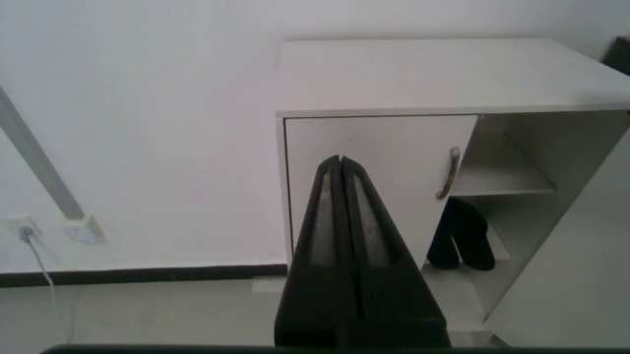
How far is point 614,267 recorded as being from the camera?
521 mm

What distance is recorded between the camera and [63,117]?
2.161 feet

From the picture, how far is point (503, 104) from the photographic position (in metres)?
0.383

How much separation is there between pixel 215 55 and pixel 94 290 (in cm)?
87.0

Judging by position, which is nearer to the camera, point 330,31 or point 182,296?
point 330,31

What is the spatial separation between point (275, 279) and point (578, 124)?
860 millimetres

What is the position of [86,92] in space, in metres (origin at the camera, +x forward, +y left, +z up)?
(0.627, 0.446, 0.175)

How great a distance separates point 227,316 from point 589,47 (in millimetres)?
1083

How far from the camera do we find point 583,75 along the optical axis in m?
0.455

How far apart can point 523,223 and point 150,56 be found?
80.8cm

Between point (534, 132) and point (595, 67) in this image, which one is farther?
point (534, 132)

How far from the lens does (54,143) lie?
69.5cm

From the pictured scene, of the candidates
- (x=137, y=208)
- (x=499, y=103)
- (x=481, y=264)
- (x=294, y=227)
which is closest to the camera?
(x=499, y=103)

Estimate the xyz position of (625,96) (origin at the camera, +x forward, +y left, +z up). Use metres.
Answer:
(0.399, -0.390, 0.106)

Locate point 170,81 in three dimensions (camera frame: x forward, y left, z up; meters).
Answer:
(0.620, 0.276, 0.195)

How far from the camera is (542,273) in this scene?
0.615 meters

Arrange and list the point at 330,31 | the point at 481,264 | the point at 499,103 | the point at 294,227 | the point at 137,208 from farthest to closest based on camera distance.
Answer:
the point at 137,208 > the point at 481,264 > the point at 330,31 > the point at 294,227 > the point at 499,103

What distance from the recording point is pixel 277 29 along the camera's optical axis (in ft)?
1.872

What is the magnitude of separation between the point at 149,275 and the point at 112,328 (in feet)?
0.552

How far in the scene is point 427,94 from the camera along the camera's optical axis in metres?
0.397

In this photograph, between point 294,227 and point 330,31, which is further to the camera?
point 330,31

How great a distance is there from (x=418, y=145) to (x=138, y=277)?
968 mm

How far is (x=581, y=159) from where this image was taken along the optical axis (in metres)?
0.521
